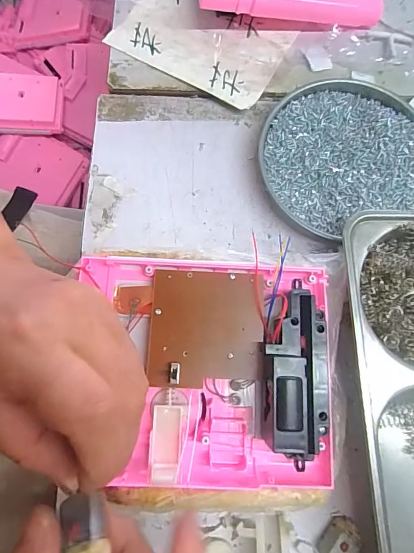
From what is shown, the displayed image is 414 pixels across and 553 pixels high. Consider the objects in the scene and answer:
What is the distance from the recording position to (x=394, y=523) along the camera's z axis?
0.272 metres

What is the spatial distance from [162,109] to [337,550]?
1.123ft

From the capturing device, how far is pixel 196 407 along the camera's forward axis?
257mm

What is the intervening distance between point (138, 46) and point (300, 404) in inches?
12.33

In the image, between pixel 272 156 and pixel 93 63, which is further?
pixel 93 63

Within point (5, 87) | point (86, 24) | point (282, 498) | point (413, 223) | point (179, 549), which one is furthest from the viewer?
point (86, 24)

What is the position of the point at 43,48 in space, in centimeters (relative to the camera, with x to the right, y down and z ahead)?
(-34.9, -48.7, 79.8)

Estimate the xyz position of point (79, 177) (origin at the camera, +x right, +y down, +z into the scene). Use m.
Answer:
(-0.228, -0.177, 0.685)

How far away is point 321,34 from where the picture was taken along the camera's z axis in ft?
1.098

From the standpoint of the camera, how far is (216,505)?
0.240 metres

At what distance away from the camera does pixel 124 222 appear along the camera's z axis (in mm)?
309

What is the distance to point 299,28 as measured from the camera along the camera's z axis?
1.094 ft

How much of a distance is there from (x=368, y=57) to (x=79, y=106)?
56.9 centimetres

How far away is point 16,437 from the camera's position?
0.174 metres

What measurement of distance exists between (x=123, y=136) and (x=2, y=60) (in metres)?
0.643

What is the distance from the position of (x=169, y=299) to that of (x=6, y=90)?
0.594 meters

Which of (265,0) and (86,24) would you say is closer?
(265,0)

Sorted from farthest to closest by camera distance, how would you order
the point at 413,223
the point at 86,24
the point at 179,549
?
the point at 86,24 > the point at 413,223 > the point at 179,549

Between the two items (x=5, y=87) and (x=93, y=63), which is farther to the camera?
(x=93, y=63)

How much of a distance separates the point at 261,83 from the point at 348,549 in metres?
0.342

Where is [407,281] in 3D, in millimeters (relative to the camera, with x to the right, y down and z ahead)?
(134, 3, 264)

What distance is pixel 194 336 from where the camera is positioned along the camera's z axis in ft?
0.839

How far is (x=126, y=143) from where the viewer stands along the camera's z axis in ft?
1.057
